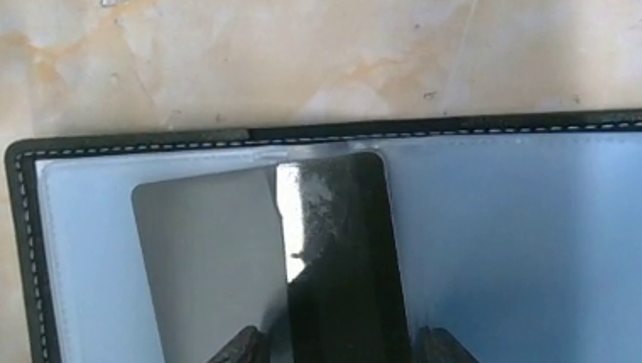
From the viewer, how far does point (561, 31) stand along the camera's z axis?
13.8 centimetres

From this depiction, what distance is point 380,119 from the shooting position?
0.501 feet

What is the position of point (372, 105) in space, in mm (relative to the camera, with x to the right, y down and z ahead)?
(11, -16, 153)

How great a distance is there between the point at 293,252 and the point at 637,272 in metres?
0.069

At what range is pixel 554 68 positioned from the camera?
13.9cm

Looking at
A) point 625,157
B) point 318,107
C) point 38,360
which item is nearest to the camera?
point 625,157

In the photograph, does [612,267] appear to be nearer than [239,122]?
Yes

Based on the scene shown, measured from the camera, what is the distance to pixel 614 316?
0.137 m

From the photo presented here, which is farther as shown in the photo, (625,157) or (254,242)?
(254,242)

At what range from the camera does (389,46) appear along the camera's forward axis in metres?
0.150

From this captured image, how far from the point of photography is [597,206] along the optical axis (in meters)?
0.137

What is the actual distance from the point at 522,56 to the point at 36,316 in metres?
0.127

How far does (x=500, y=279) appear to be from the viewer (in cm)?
14.4

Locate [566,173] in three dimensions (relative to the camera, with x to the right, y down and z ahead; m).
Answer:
(0.047, -0.002, 0.138)

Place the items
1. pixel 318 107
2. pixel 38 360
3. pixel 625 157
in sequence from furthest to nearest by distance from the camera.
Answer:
1. pixel 38 360
2. pixel 318 107
3. pixel 625 157

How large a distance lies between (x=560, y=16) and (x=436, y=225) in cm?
4.6

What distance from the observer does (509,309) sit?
5.66 inches

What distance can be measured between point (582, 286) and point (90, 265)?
11.0 cm

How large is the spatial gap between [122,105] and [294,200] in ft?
0.164

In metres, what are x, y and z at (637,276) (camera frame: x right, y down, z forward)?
(0.061, 0.018, 0.136)

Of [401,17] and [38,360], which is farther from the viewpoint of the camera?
[38,360]

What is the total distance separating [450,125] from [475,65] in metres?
0.013

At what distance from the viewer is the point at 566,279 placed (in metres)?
0.140
